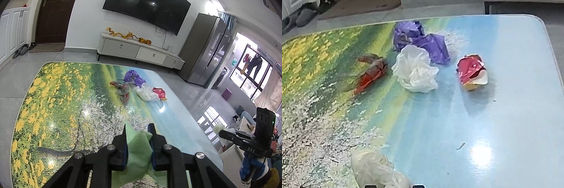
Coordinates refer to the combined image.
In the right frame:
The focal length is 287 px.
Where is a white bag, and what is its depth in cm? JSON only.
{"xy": [415, 69], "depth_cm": 35.3}
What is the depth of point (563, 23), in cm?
136.6
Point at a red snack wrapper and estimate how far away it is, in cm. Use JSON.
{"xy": [471, 69], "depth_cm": 32.7}
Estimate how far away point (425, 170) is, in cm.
26.4
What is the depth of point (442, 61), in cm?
39.3
